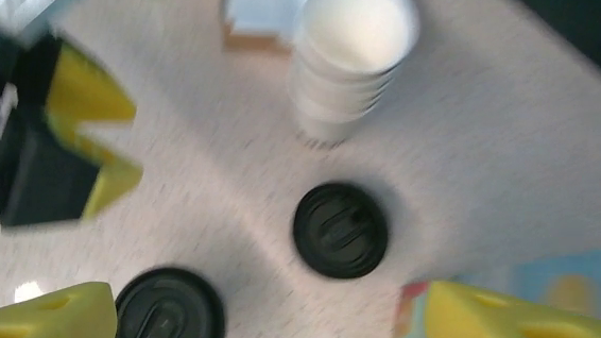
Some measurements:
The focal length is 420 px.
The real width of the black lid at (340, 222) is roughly 84 mm.
